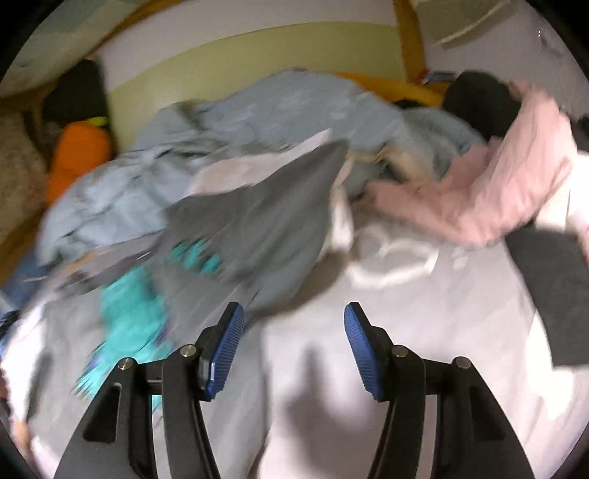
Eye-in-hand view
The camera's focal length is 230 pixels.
depth of point (235, 395): 17.3cm
nearest to cam (point (127, 109)|point (115, 351)): point (115, 351)
point (218, 357) depth: 7.1cm
depth gap point (218, 165) vs point (406, 242): 9.7cm
range to point (110, 262): 43.4cm
distance between point (218, 165) and point (406, 242): 34.5cm
point (115, 351) / point (110, 262) distance: 31.8cm
